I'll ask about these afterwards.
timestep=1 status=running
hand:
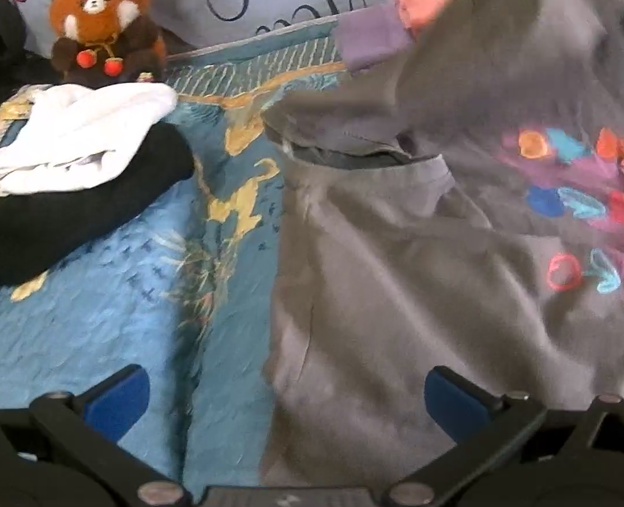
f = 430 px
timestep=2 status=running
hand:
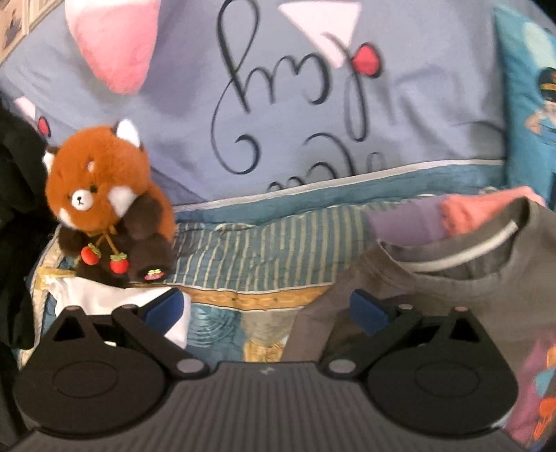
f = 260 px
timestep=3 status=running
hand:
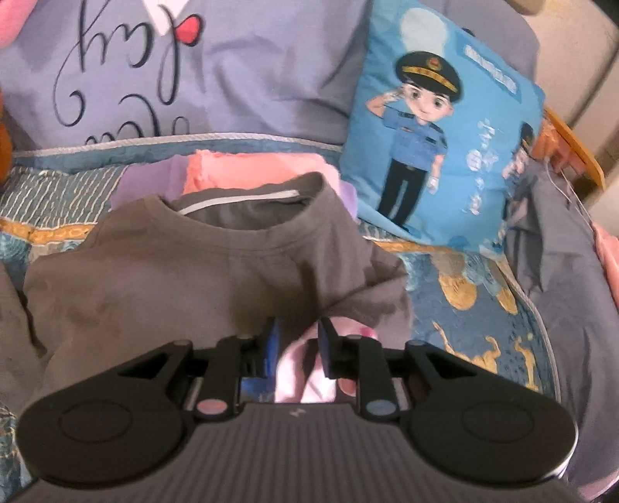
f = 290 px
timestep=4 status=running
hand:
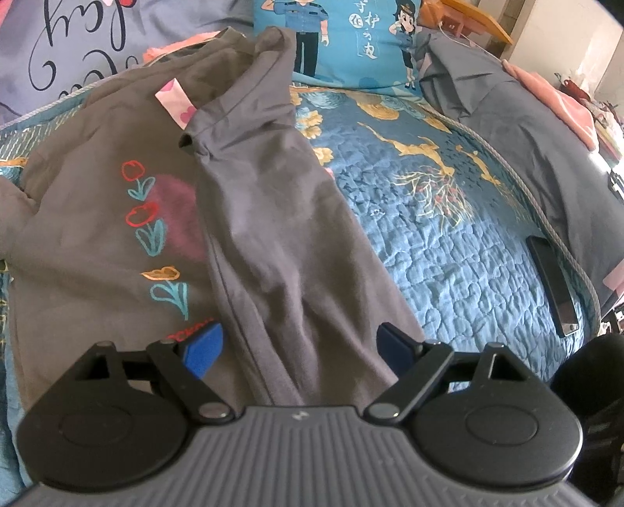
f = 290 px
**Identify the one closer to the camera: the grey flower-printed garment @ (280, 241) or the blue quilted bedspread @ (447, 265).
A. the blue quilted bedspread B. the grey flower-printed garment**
B

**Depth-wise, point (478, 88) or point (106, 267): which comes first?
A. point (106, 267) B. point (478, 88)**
A

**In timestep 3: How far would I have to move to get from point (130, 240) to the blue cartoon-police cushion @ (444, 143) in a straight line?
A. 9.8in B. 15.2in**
B

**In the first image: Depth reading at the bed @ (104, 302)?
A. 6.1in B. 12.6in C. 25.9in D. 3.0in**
B

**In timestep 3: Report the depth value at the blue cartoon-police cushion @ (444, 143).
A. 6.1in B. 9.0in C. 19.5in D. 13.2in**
D

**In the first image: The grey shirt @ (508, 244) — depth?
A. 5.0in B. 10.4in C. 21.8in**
B

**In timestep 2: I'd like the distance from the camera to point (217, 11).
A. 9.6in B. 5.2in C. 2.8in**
A

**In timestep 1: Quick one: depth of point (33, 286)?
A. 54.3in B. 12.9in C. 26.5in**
B

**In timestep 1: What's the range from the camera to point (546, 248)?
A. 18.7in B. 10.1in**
B

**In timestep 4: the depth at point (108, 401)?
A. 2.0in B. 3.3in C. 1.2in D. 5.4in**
A

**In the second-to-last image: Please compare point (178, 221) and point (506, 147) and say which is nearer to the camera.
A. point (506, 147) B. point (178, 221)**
B

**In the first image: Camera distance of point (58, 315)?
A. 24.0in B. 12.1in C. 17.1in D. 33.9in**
B

